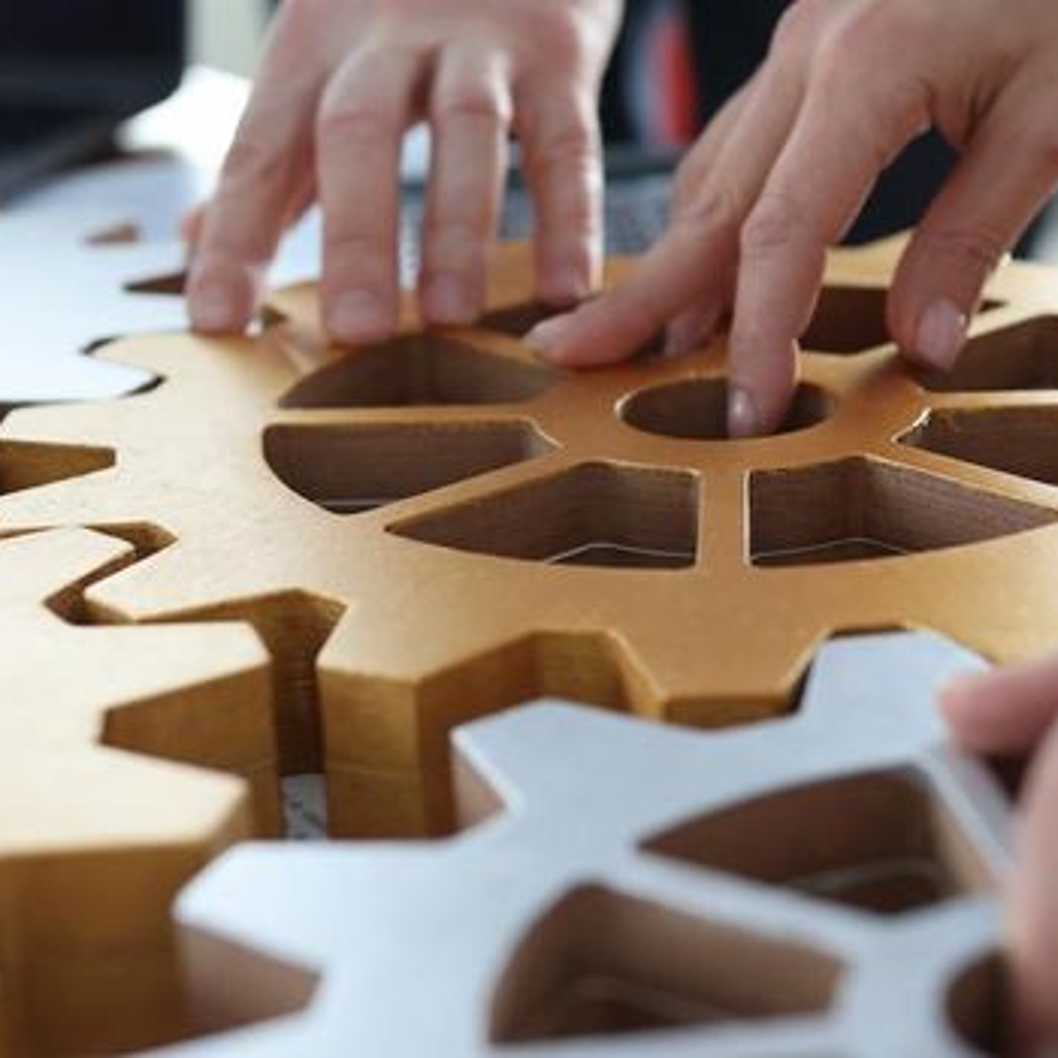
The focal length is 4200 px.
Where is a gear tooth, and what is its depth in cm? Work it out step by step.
Location: (303, 893)
Endpoints: (179, 911), (439, 866)
Apparent size = √((439 - 179)² + (911 - 866)²) = 264 px
Physical size ≈ 3.5 cm
Depth = focal length · physical size / apparent size = 4200 · 3.5 / 264 = 55.7 cm
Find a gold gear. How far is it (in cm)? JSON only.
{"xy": [630, 500], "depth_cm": 72.2}
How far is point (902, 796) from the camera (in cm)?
58.1
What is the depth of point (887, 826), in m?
0.585
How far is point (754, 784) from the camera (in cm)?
57.6
